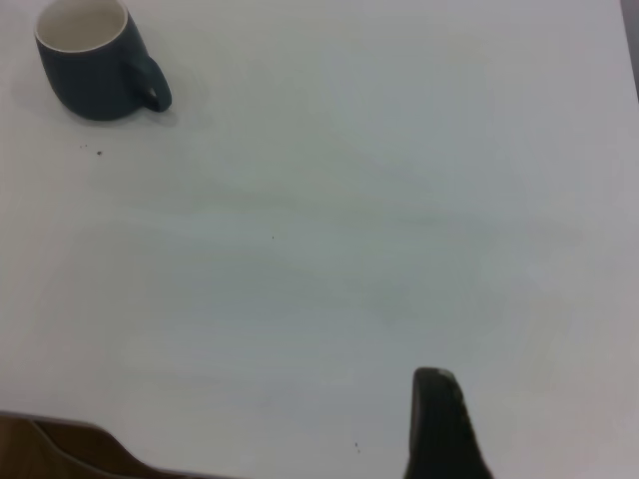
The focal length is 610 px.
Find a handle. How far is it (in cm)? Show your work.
Pixel: (154, 89)
Opposite edges: (139, 56), (162, 111)
Size in pixels = √((162 − 139)² + (111 − 56)²) = 60 px
True size ≈ 5.7 cm
Depth = focal length × true size ÷ size in pixels = 610 × 5.7 ÷ 60 = 58.0 cm
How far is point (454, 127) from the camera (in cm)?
58.9
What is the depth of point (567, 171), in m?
0.564
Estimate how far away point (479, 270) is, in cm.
51.3
